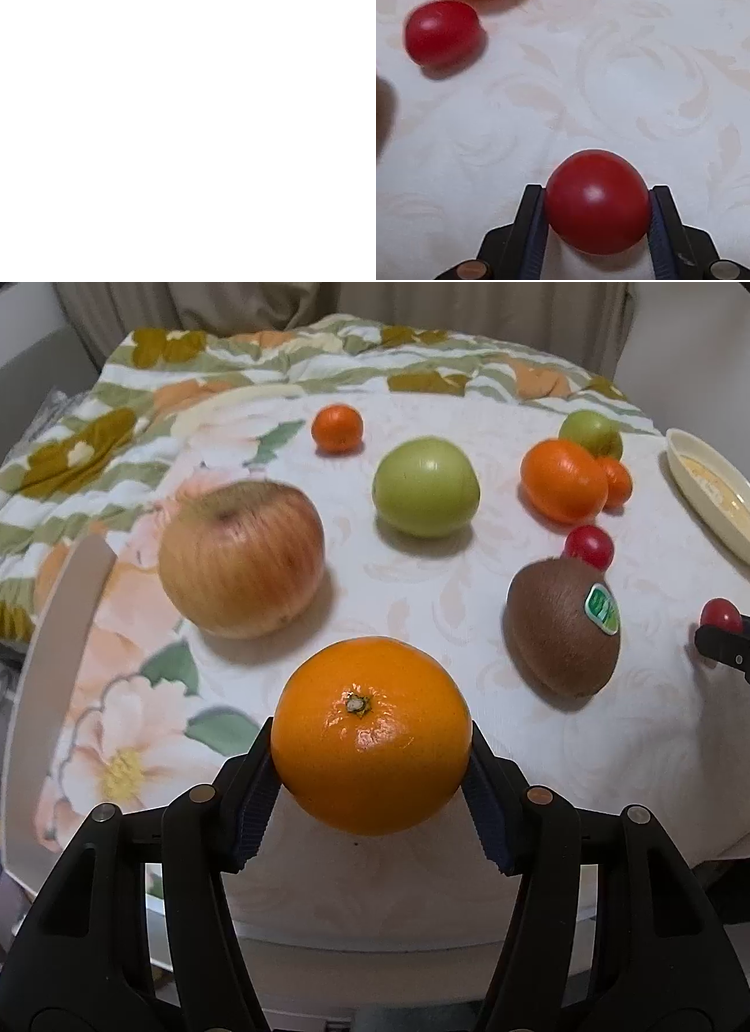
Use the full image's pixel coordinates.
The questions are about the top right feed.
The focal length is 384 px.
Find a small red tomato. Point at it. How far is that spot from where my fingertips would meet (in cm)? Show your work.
Where the fingertips would meet: at (597, 208), depth ≈ 12.9 cm
Small red tomato: at (597, 200), depth ≈ 10.3 cm
Forward = object depth − fingertip depth = 10.3 − 12.9 = -2.6 cm
Right of the fingertips ≈ 0.0 cm
Down from the fingertips ≈ -1.0 cm
Distance = √(forward² + right² + down²) = √((-2.6)² + 0.0² + (-1.0)²) = 2.8 cm
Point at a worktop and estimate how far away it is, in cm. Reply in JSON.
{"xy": [688, 76], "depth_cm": 15.9}
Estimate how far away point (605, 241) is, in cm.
10.4
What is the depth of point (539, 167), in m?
0.142
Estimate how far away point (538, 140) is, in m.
0.148
